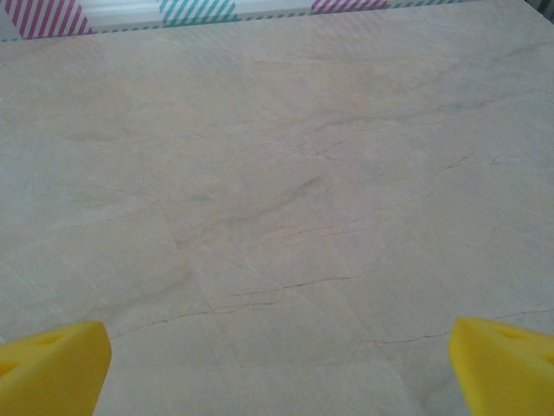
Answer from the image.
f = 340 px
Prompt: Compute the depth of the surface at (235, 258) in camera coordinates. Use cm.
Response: approximately 18.4 centimeters

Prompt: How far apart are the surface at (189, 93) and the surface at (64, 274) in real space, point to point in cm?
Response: approximately 17.5 centimeters

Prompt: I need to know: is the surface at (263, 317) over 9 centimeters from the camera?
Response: yes

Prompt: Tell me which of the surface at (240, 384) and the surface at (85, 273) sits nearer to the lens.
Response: the surface at (240, 384)

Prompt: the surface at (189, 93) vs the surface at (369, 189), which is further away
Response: the surface at (189, 93)

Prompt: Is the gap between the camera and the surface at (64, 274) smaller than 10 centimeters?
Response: no

